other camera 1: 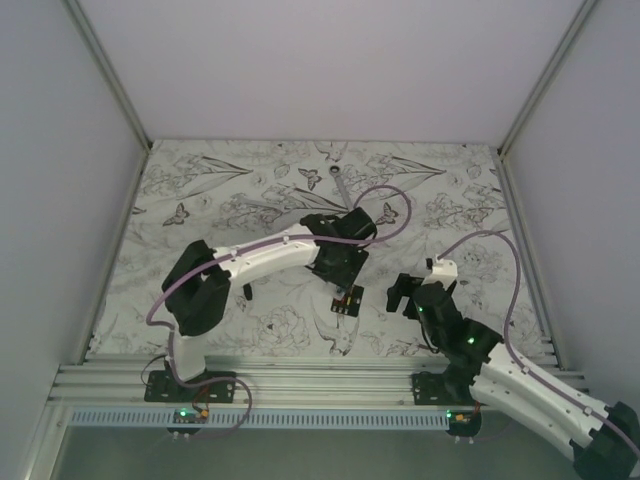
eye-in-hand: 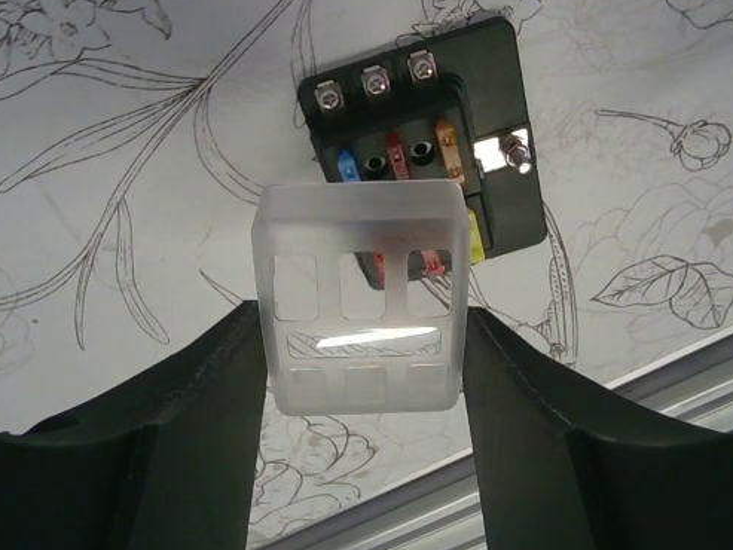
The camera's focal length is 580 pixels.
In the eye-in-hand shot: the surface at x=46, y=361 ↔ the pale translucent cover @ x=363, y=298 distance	16.4 cm.
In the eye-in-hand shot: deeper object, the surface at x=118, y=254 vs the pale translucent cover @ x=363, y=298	The surface at x=118, y=254.
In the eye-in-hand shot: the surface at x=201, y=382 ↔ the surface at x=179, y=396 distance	0.6 cm.
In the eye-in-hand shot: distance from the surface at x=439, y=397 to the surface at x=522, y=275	9.7 cm.
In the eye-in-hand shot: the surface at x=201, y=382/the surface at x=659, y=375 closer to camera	The surface at x=201, y=382.
